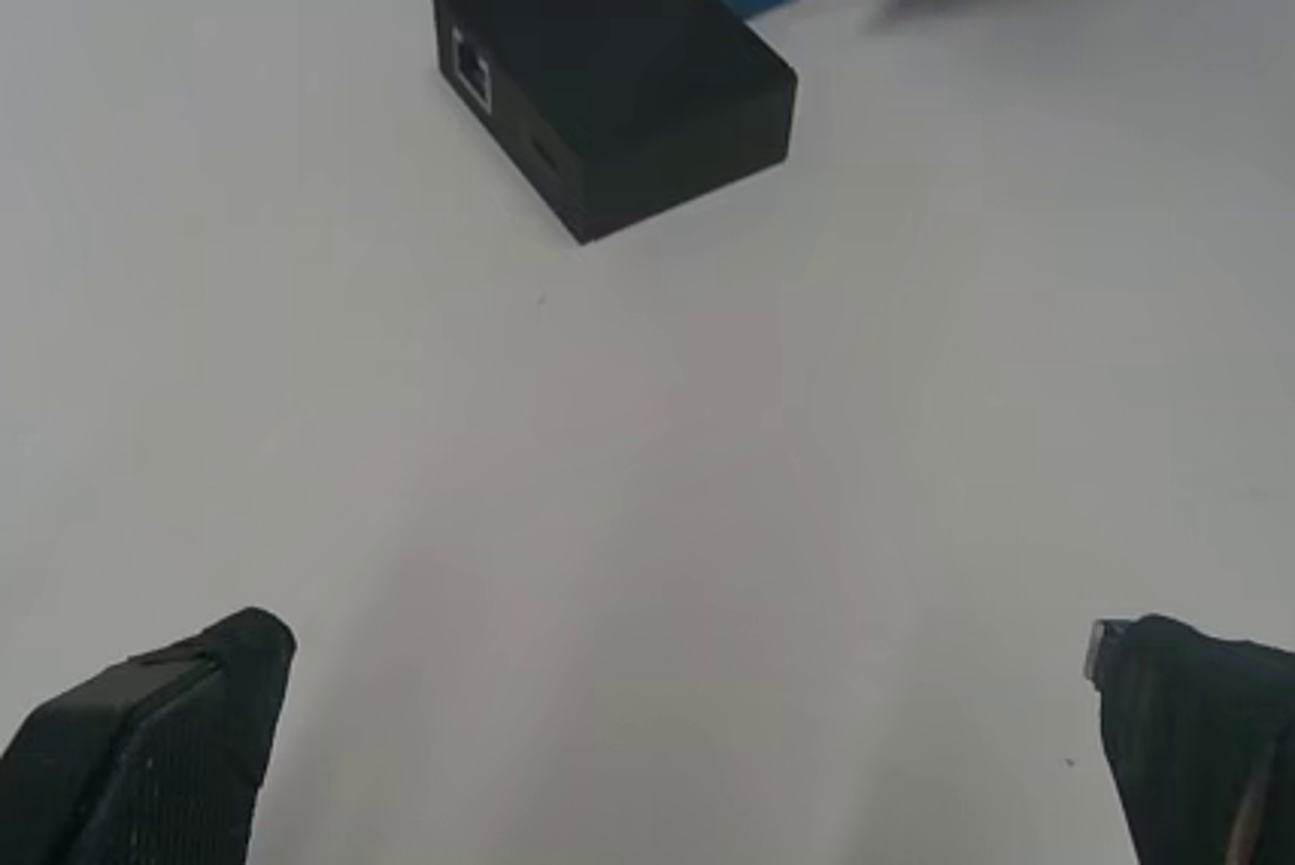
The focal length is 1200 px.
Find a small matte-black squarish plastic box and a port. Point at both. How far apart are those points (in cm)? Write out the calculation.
Small matte-black squarish plastic box: pixel (626, 89), depth: about 20.3 cm
Port: pixel (468, 65), depth: about 21.6 cm
Gap in the image plane: about 3.0 cm
Depth gap = 21.6 - 20.3 = 1.3 cm
Total distance = sqrt(gap in the image plane^2 + depth gap^2) = sqrt(3.0^2 + 1.3^2) = 3.3 cm
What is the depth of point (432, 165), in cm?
21.4
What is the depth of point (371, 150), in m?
0.216
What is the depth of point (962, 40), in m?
0.232
